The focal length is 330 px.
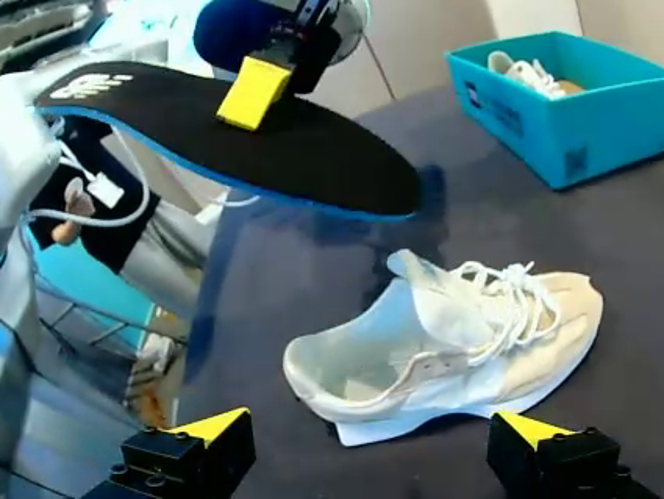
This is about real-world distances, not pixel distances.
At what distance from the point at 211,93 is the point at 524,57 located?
2.361ft

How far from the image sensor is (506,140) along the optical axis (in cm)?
47.8

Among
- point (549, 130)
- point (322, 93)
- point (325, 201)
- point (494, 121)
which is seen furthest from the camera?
point (322, 93)

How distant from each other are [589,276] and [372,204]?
0.291 meters

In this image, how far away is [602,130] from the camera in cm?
30.8

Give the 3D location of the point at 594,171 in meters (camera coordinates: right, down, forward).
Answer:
(0.364, -0.128, 0.351)

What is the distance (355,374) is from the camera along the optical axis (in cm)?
29.9

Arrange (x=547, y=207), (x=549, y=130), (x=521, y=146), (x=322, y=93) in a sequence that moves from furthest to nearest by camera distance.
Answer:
(x=322, y=93)
(x=521, y=146)
(x=547, y=207)
(x=549, y=130)

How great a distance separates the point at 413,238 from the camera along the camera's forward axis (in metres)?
0.446

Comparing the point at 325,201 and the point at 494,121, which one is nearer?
the point at 325,201

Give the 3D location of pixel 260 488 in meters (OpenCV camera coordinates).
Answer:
(-0.090, 0.262, 0.292)

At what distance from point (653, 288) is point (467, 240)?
244mm

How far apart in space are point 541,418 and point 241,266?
0.545 metres

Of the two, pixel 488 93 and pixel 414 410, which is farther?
pixel 488 93

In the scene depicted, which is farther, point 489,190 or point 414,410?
point 489,190

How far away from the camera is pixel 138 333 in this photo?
87.77 inches

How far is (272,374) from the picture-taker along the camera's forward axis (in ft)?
1.304

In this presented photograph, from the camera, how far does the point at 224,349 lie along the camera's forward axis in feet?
1.567

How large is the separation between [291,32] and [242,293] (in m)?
0.443

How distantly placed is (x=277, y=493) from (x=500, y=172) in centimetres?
53.2

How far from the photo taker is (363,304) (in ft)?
1.335

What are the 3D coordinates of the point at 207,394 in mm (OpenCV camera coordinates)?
(-192, 207, 430)

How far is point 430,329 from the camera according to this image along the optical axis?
0.173m
